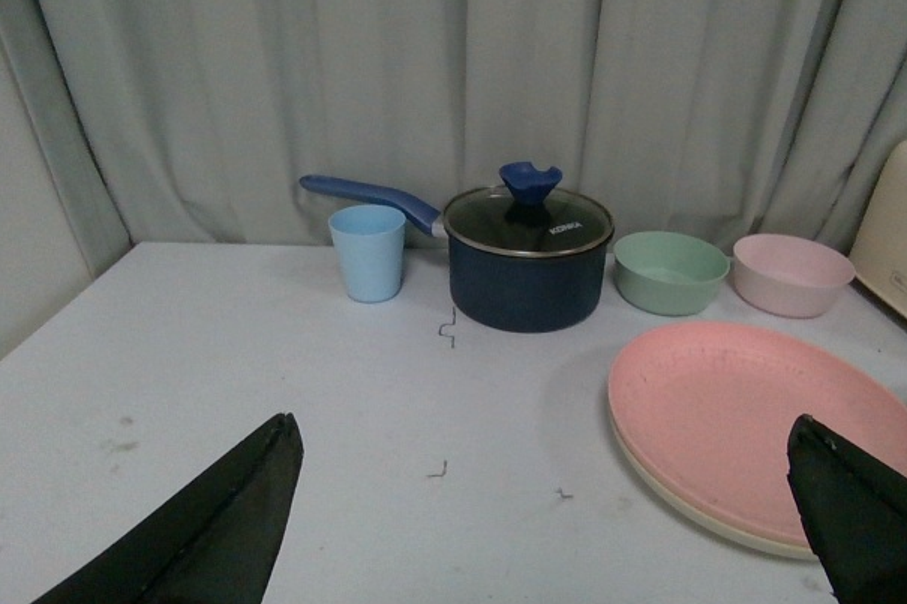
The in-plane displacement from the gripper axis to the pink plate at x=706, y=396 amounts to 7.1 inches right and 9.9 inches down.
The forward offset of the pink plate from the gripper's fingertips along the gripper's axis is 12.1 inches.
